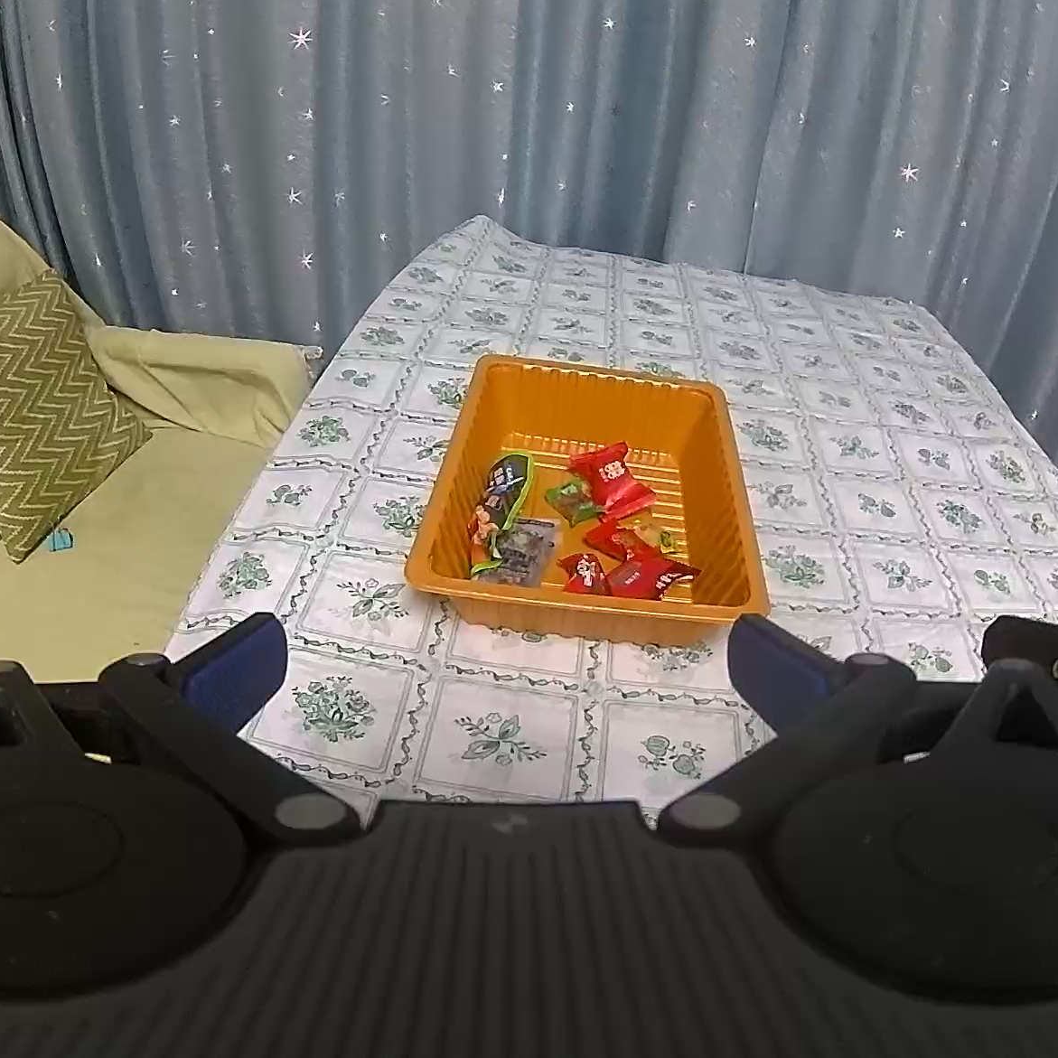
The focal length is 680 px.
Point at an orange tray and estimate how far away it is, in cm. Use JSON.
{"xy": [553, 411], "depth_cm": 59.6}
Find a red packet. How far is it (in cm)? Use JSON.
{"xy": [613, 484], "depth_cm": 52.5}
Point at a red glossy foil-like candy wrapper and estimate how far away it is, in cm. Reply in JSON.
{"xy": [653, 575], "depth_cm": 41.6}
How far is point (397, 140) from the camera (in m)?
0.983
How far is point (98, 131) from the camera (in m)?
1.005
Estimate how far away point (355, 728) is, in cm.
36.9
